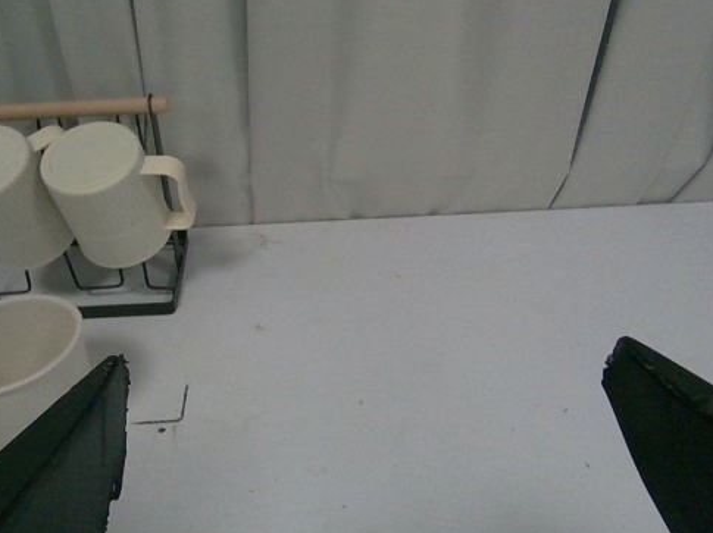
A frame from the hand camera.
For my lab report, what is the width of the cup located at (97, 172)?
1: 0.034 m 2: 0.094 m 3: 0.157 m 4: 0.056 m
2: 0.094 m
